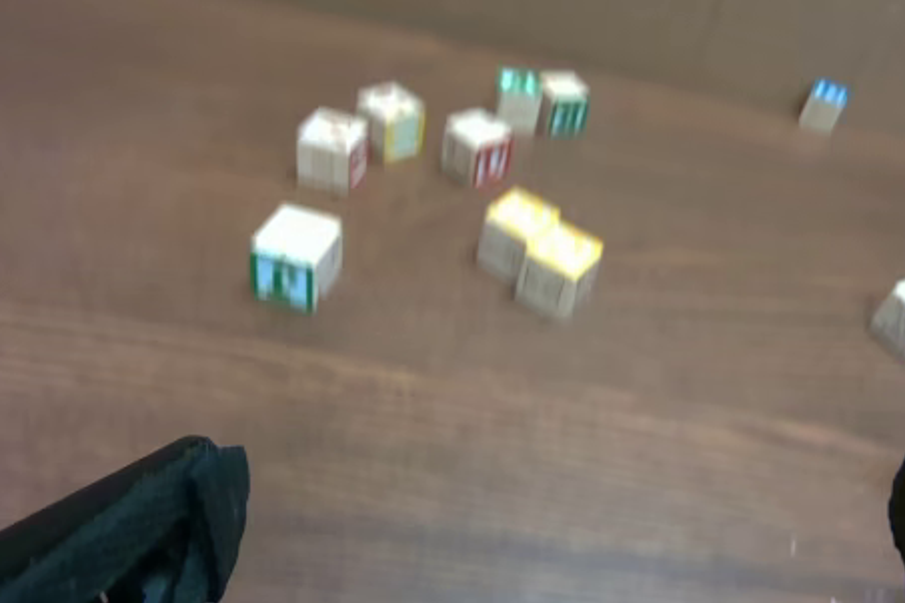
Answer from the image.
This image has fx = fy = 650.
**How far does the arm still need to advance before the fingertips are even with the cream lettered wooden cube at <331, 133>?
[A] 27.8 centimeters [B] 18.5 centimeters [C] 12.3 centimeters [D] 41.8 centimeters**
A

**Is the cream lettered wooden cube at <331, 133> leftwards compared to the claw?
[A] No [B] Yes**
B

